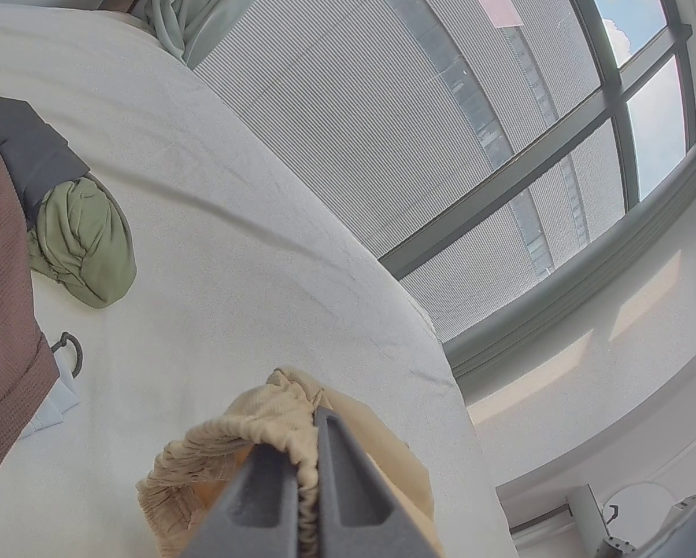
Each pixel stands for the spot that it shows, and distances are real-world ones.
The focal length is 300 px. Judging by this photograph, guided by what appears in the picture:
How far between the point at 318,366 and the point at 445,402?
70.9cm

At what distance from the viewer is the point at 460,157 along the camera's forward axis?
4.435 feet

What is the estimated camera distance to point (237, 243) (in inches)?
18.86

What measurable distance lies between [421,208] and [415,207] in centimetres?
3.2

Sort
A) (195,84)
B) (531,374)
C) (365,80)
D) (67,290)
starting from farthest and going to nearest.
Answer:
(531,374), (365,80), (195,84), (67,290)

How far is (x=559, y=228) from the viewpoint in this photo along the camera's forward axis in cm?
160.3

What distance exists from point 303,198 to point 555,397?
76.28 inches

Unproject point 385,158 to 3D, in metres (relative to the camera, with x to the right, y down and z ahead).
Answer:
(0.176, -0.530, 1.285)

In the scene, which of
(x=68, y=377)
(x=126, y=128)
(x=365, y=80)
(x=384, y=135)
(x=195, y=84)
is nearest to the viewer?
(x=68, y=377)

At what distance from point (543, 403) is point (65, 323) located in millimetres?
2274

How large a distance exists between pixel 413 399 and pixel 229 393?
0.573 meters

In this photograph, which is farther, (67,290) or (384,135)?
(384,135)

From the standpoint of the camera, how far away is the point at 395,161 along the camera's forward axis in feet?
4.275

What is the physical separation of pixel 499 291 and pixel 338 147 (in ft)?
4.260

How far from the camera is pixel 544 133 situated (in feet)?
4.371

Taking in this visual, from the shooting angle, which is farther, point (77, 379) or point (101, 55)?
point (101, 55)

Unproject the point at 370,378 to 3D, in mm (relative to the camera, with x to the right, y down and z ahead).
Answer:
(50, 208, 620)

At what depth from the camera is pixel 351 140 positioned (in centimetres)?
120.4

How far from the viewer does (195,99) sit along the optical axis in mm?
689

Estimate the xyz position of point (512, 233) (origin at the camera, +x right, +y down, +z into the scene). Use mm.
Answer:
(902, -232, 1550)

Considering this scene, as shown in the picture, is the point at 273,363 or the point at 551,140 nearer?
the point at 273,363

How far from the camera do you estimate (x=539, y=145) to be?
132.4cm

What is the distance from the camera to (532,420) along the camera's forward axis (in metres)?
1.708
